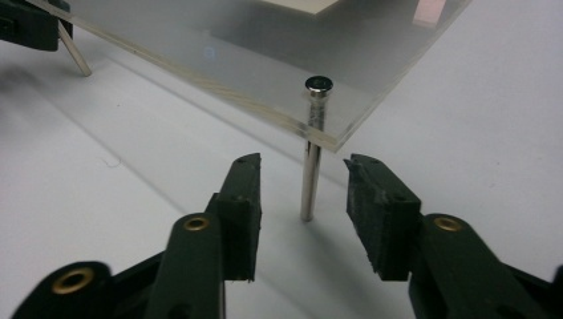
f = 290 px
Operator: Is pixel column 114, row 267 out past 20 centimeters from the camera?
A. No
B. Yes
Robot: A
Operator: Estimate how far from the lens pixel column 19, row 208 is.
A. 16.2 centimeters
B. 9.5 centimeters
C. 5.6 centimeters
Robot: A
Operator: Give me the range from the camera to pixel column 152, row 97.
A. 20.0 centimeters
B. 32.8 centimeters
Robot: A
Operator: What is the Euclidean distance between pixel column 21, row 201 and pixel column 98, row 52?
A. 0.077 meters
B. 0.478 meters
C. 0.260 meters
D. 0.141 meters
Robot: D
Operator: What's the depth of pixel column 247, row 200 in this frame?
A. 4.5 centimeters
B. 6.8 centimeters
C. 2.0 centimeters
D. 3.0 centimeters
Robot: B
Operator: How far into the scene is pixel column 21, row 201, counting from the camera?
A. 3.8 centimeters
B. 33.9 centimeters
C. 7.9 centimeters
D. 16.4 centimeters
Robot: D
